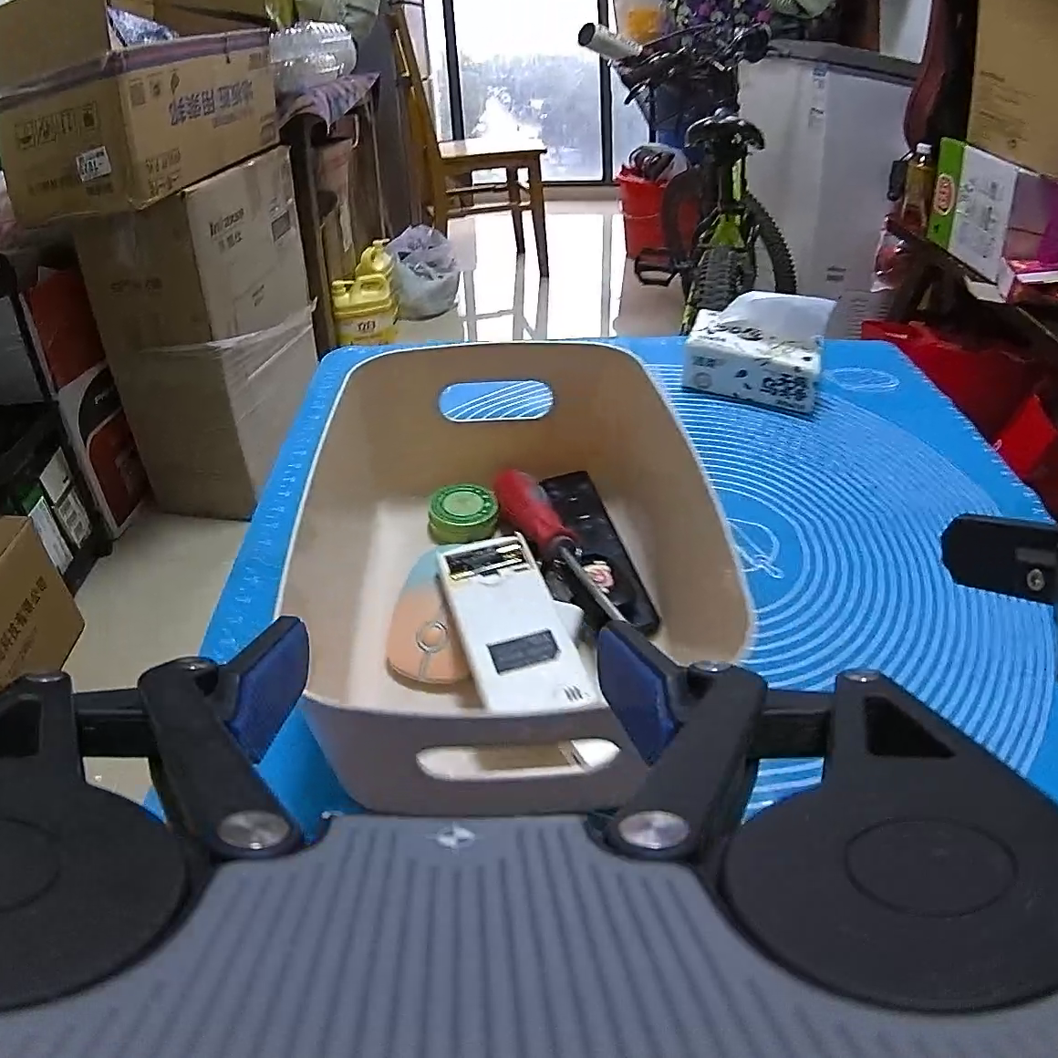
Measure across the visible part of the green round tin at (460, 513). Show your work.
Actual size ≈ 4.9 cm
Endpoints: (428, 516), (498, 511)
Size in the image = √((498 − 428)² + (516 − 511)²) = 70 px
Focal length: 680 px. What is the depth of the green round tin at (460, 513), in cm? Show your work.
Distance from the camera = focal length × actual size ÷ size in the image = 680 × 4.9 ÷ 70 = 47.6 cm
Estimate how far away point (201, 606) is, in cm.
107.1
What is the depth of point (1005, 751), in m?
0.278
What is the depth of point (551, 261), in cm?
235.2
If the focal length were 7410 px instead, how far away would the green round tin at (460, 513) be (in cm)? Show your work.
Distance from the camera = focal length × actual size ÷ size in the image = 7410 × 4.9 ÷ 70 = 518.7 cm
